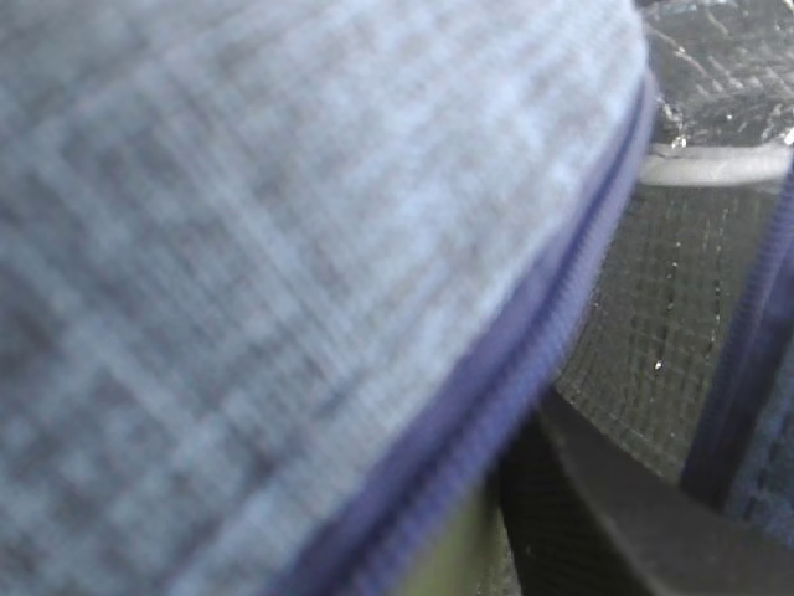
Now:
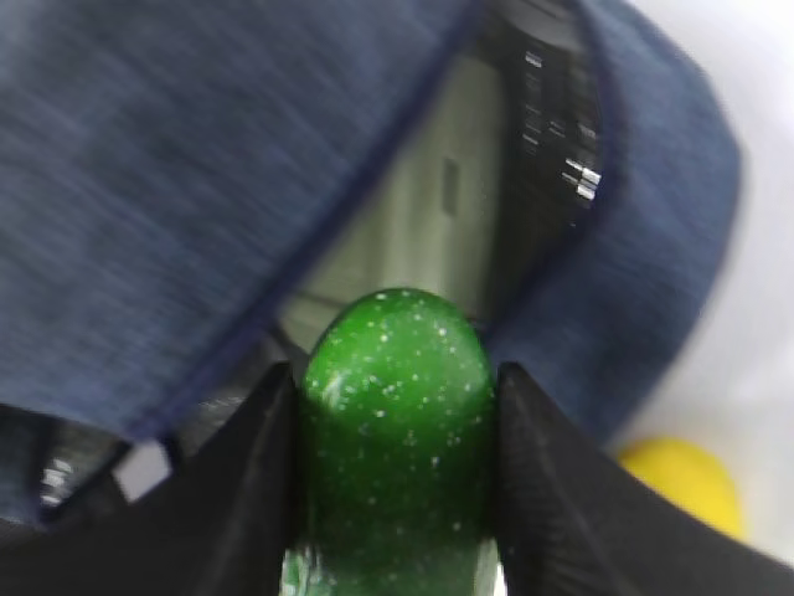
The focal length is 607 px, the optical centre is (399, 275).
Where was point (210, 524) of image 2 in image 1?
on the gripper
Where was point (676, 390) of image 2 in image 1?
out of view
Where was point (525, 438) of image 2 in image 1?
on the gripper
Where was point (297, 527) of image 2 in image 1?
on the gripper
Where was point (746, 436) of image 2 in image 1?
out of view
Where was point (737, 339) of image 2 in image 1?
out of view
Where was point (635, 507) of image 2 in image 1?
on the gripper
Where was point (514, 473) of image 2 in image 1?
on the gripper
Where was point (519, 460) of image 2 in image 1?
on the gripper
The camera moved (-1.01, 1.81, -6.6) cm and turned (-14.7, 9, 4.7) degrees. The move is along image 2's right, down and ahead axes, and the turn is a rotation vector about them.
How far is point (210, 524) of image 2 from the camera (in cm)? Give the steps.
Match in image 1: it moves with the camera, so can't triangulate
Depth ≈ 6.9 cm
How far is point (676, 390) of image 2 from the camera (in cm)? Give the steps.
Match in image 1: out of view, so can't triangulate
Depth ≈ 21.9 cm
